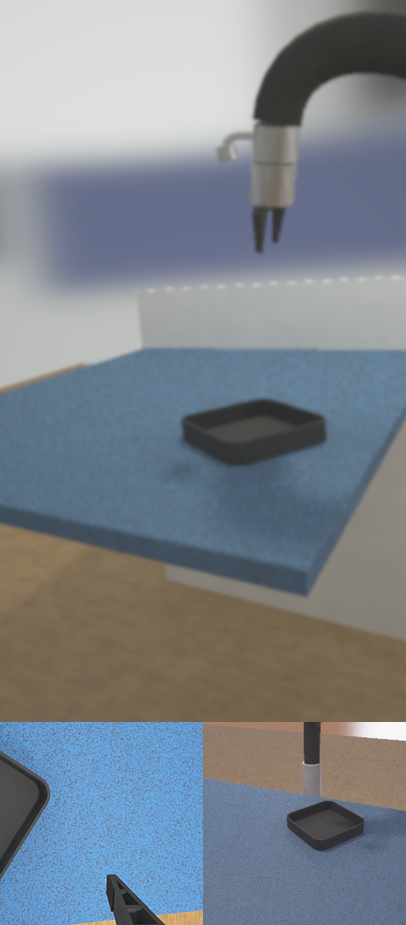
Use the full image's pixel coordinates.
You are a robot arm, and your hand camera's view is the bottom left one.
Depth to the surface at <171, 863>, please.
Roughly 53.3 cm from the viewpoint.

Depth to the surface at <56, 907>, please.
Roughly 46.9 cm from the viewpoint.

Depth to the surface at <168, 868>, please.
Roughly 53.2 cm from the viewpoint.

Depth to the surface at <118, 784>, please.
Roughly 48.0 cm from the viewpoint.

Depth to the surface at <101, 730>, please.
Roughly 45.8 cm from the viewpoint.

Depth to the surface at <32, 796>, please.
Roughly 42.9 cm from the viewpoint.

